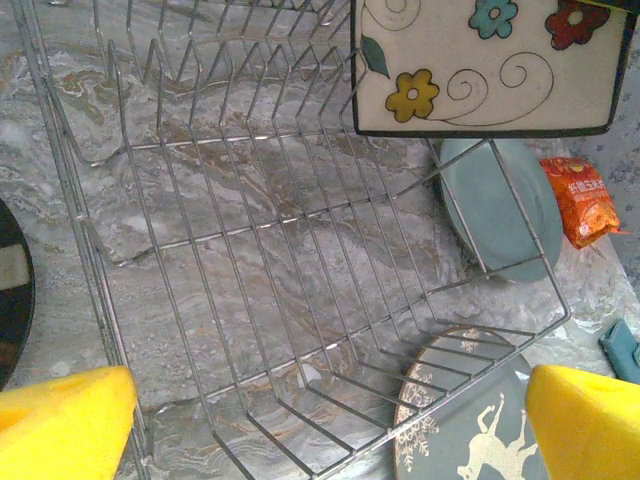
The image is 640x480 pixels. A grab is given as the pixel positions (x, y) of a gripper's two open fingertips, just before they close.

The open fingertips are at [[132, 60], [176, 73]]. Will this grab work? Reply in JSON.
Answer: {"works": true}

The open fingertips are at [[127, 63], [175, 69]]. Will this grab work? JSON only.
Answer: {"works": true}

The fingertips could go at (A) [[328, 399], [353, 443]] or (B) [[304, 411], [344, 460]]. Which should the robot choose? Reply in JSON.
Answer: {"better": "B", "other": "slips"}

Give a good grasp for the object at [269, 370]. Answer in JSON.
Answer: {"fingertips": [[244, 367], [332, 398]]}

